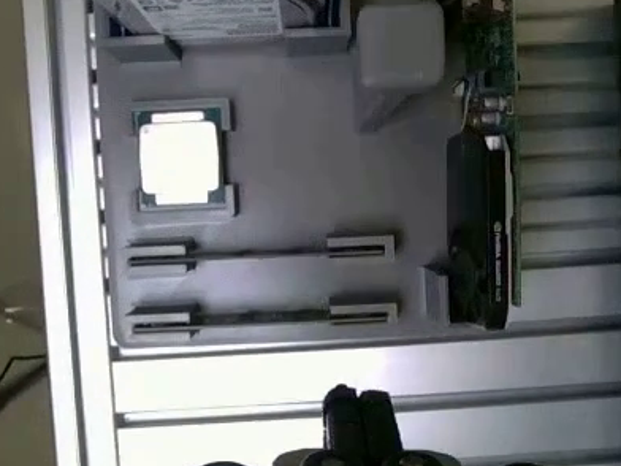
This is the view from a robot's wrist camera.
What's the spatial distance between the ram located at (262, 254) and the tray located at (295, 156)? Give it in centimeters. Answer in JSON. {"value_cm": 6}
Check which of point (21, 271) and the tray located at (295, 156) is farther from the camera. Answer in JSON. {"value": "point (21, 271)"}
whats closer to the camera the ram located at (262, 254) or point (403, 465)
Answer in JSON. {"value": "point (403, 465)"}
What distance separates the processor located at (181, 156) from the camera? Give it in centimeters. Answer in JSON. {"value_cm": 33}
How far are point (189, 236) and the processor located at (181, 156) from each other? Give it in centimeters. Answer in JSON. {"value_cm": 5}
